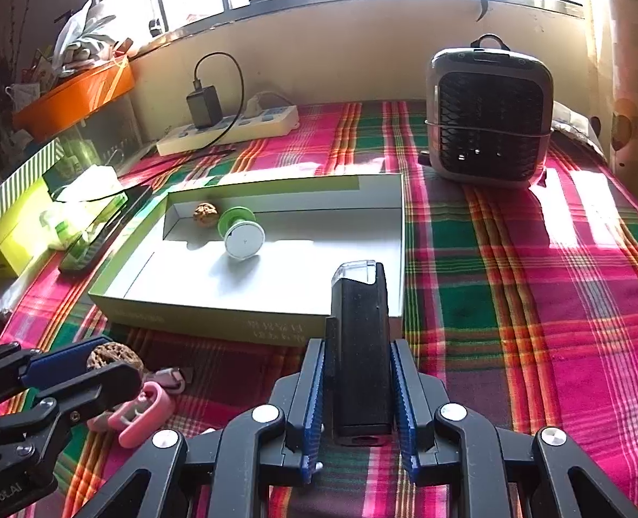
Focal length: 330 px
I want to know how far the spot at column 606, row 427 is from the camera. 0.114 m from the camera.
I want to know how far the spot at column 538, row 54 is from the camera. 0.399 m from the camera.
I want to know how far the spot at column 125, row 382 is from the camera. 0.126 m from the camera.
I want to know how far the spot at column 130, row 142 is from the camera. 0.595 m from the camera.
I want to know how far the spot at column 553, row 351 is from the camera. 0.160 m from the camera.
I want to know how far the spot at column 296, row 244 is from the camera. 0.273 m from the camera.
